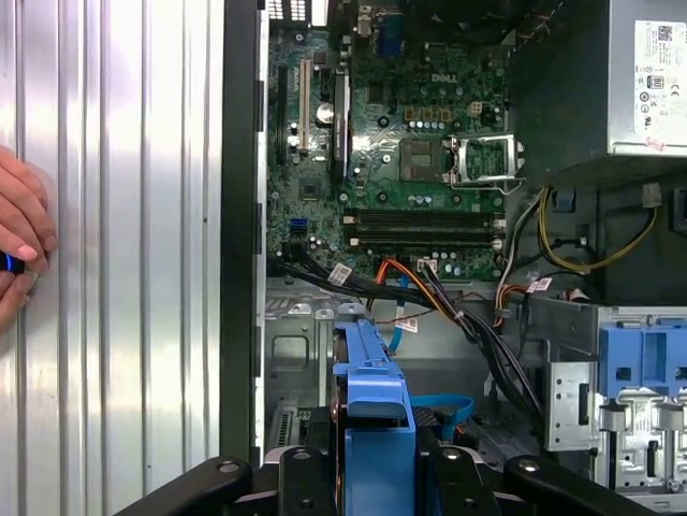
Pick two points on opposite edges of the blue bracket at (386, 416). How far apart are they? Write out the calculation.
Actual size ~ 2.0 cm
Edge pixels: (347, 420), (412, 415)
Size in the image = sqrt((412 - 347)**2 + (420 - 415)**2) = 65 px
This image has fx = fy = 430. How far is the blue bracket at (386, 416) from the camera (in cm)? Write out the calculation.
Distance from the camera = focal length * actual size / size in the image = 430 * 2.0 / 65 = 13.2 cm
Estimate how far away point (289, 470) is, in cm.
10.5
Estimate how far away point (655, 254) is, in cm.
36.5
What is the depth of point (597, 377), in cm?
28.8
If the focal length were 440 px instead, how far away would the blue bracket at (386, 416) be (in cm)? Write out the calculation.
Distance from the camera = focal length * actual size / size in the image = 440 * 2.0 / 65 = 13.5 cm
